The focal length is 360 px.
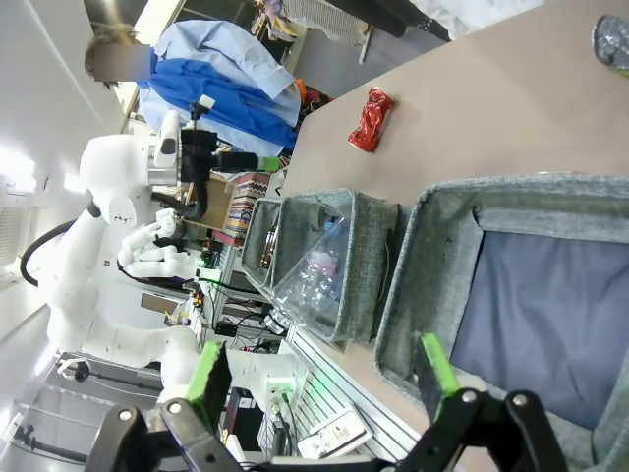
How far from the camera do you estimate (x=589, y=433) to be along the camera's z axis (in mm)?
200

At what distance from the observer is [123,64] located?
3.500 feet

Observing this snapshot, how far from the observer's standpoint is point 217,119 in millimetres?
1179

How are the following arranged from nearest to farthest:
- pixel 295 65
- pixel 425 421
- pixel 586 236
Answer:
pixel 586 236
pixel 425 421
pixel 295 65

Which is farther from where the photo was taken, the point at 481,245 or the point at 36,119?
the point at 36,119

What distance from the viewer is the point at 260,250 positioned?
1.078 metres

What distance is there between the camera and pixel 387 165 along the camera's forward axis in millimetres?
615

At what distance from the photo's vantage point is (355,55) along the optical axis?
111.00 inches

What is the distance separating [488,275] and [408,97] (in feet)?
1.266

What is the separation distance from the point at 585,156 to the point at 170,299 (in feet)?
11.156

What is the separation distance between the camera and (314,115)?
1058 millimetres

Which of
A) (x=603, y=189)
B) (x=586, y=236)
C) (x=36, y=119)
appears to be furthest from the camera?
(x=36, y=119)

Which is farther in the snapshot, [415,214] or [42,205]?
[42,205]

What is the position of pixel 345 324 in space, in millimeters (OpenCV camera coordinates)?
(42, 112, 476)

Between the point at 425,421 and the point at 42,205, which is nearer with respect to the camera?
the point at 425,421

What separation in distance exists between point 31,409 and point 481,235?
4670 mm

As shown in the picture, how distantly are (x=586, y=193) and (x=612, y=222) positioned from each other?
0.062 metres

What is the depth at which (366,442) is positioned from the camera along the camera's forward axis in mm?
660

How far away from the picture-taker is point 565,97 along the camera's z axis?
0.302m

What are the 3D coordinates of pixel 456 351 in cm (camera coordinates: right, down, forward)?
(16.3, 12.5, 37.3)

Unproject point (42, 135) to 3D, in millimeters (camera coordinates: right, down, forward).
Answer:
(-2569, -1017, 2529)

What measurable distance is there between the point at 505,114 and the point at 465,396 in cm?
40.9

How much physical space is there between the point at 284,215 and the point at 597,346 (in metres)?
0.602
